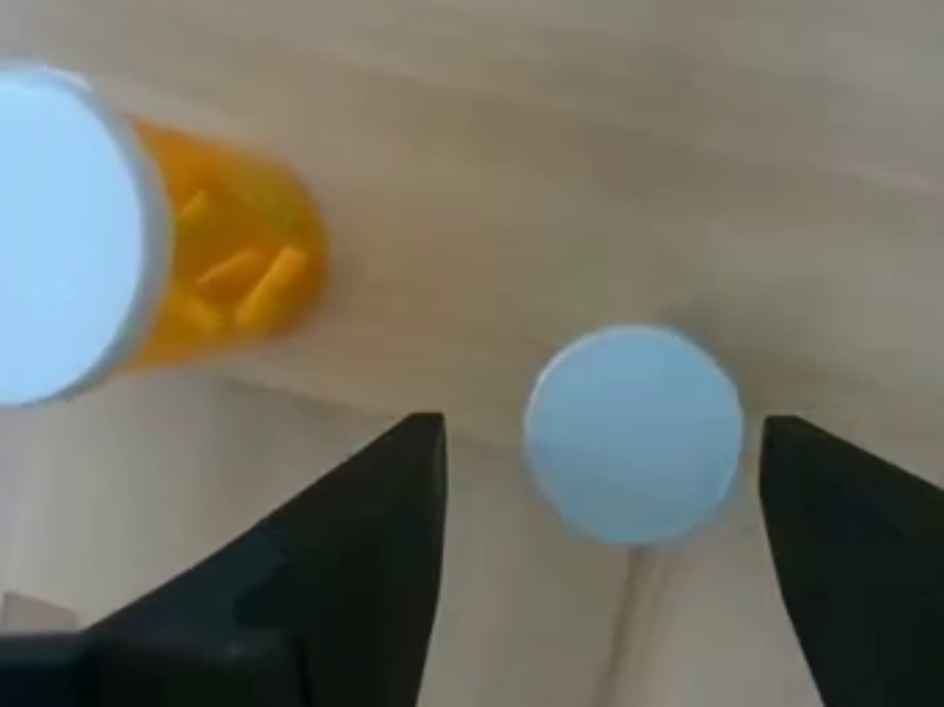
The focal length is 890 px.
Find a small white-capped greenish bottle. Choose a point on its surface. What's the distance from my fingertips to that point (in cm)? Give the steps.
Where the fingertips would meet: pixel (608, 453), depth ≈ 11.0 cm
Small white-capped greenish bottle: pixel (634, 433), depth ≈ 10.6 cm
Forward = object depth - fingertip depth = 10.6 - 11.0 = -0.4 cm
Right of the fingertips ≈ 0.3 cm
Down from the fingertips ≈ -0.3 cm
Straight-line distance = sqrt(forward^2 + right^2 + down^2) = sqrt((-0.4)^2 + 0.3^2 + (-0.3)^2) = 0.6 cm
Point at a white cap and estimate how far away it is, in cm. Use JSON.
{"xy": [12, 232], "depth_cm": 11.2}
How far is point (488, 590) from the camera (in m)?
0.22
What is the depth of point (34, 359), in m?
0.11
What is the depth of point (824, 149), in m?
0.16
